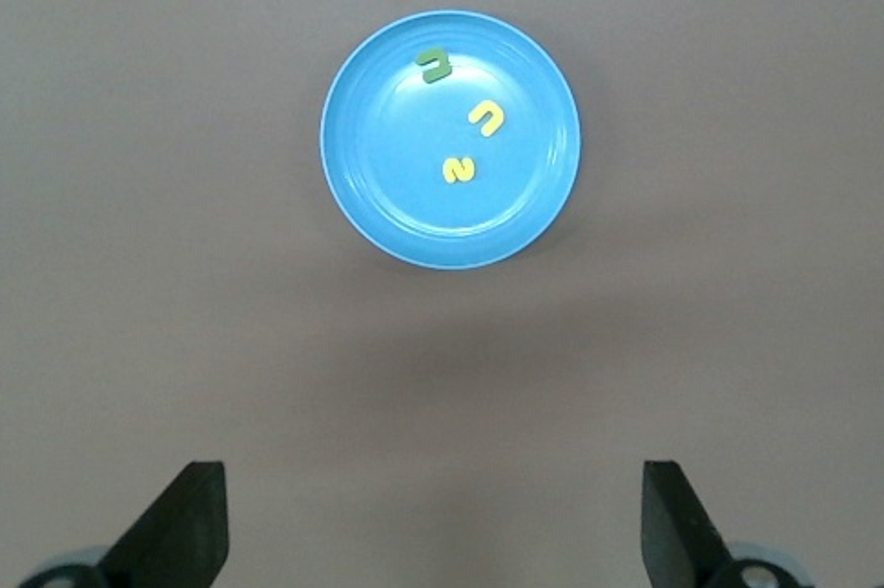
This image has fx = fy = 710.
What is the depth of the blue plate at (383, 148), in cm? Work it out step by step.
Real span ≈ 19.8 cm
Opposite edges: (358, 47), (542, 231)
Apparent span = sqrt((542 - 358)^2 + (231 - 47)^2) = 260 px
Depth = focal length * real span / apparent span = 710 * 19.8 / 260 = 54.1 cm
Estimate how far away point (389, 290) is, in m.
0.584
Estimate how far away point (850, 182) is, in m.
0.569
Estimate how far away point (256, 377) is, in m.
0.598
